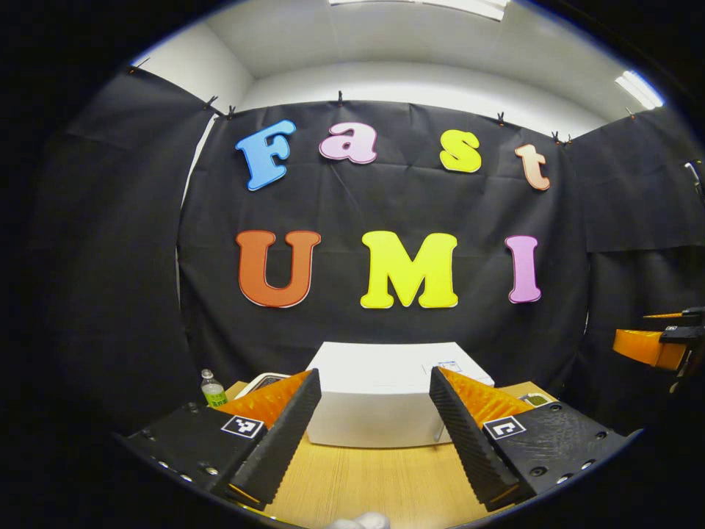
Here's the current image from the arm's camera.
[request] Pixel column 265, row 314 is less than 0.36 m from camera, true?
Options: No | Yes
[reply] No
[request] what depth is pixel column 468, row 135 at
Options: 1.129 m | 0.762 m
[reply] 0.762 m
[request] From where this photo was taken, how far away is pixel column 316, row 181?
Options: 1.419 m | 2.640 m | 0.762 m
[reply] 0.762 m
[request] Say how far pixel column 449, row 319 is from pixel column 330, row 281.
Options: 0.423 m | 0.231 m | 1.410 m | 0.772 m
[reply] 0.423 m
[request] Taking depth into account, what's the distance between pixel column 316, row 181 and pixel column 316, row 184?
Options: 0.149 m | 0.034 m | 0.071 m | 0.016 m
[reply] 0.016 m
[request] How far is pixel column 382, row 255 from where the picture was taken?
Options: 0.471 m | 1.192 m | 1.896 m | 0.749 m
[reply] 0.749 m
